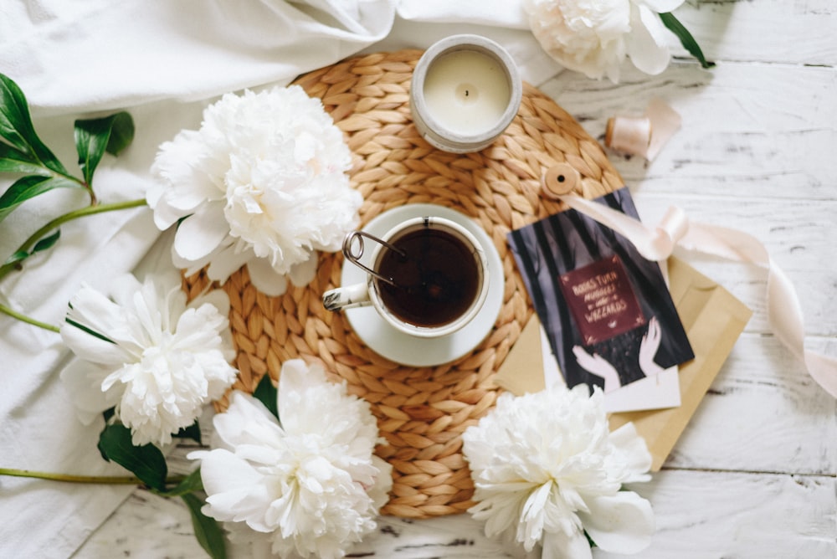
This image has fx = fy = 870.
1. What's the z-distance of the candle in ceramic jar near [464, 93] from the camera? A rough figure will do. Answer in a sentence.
It's about 28 inches away.
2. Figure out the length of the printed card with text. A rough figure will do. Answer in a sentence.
It's 6 inches long.
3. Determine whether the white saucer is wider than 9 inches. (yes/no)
No
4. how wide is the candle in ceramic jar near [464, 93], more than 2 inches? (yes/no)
Yes
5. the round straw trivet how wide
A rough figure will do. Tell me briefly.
The round straw trivet: about 15 inches.
